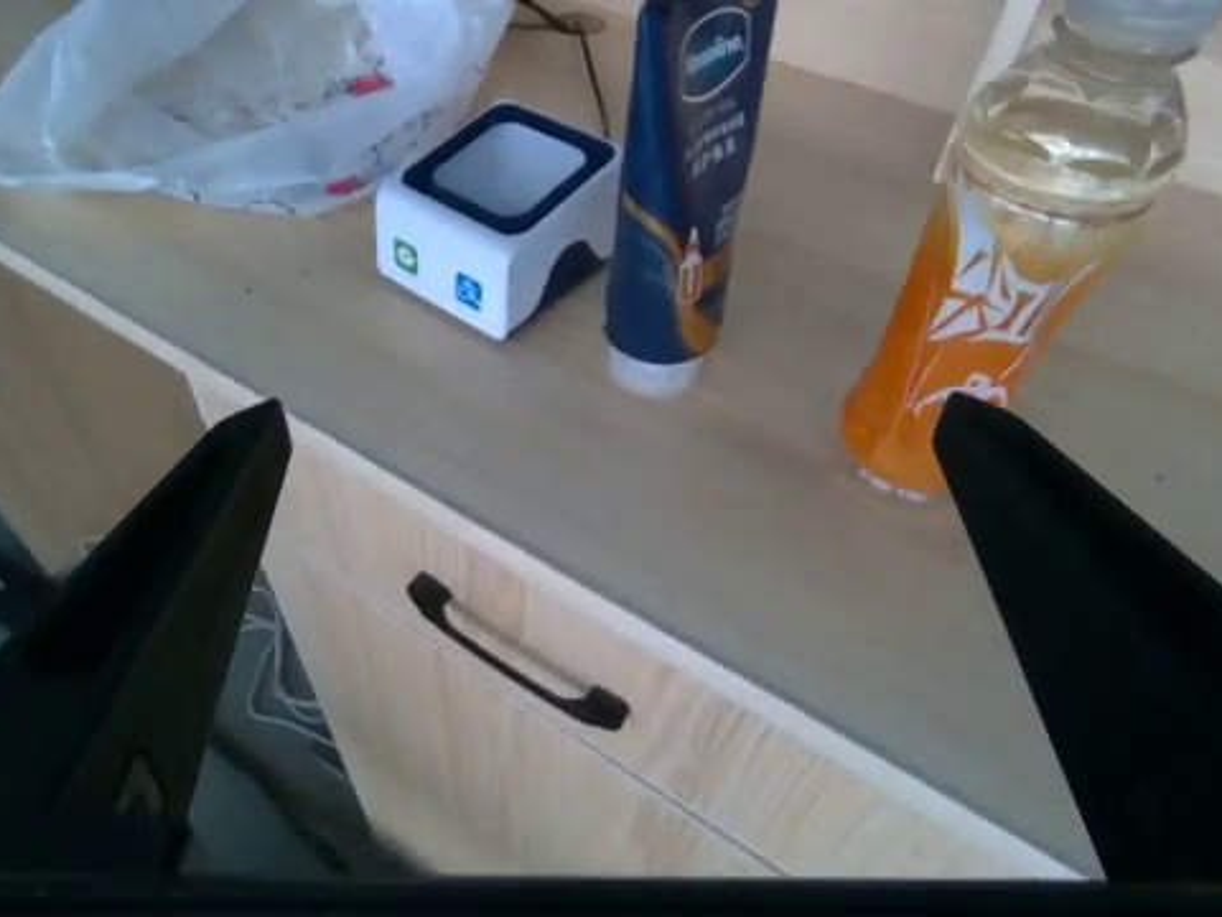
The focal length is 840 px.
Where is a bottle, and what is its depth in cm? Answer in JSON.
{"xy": [1073, 128], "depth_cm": 24.5}
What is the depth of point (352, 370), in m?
0.440
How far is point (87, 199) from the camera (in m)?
0.534
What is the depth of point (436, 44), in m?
0.590
